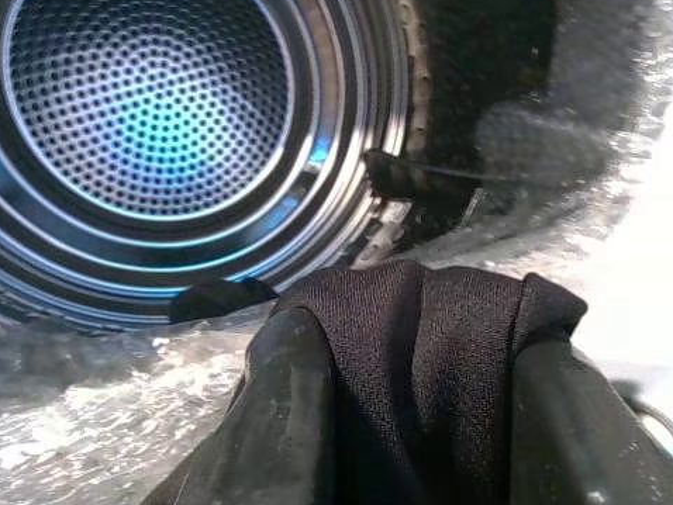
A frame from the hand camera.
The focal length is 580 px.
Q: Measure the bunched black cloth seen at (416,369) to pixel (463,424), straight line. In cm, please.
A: 1 cm.
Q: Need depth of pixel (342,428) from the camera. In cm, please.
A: 8 cm.
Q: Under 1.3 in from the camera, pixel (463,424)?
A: No.
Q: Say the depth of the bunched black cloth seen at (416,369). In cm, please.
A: 8 cm.
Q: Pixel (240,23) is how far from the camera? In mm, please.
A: 730 mm.
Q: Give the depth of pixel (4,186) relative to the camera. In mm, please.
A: 634 mm.
